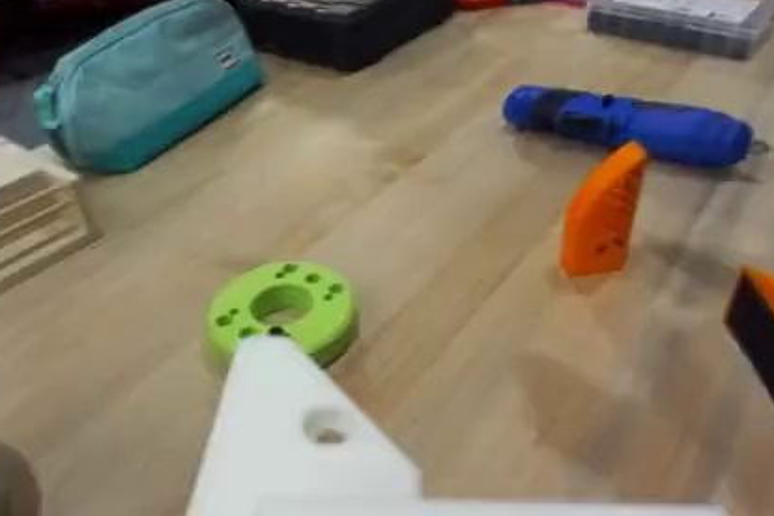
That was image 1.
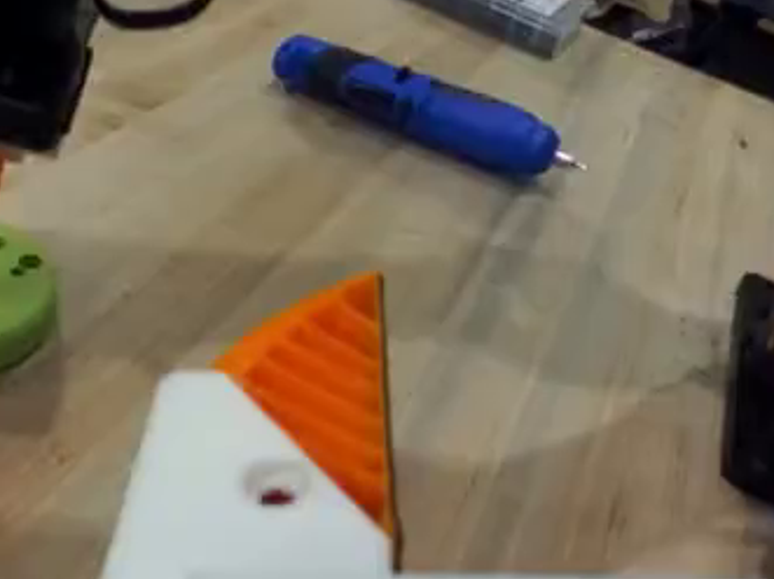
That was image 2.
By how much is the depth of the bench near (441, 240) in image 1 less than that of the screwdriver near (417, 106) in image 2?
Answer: 3.2 inches
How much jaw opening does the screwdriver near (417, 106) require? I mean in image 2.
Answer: 1.8 inches
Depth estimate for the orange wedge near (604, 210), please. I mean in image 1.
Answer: 16.8 inches
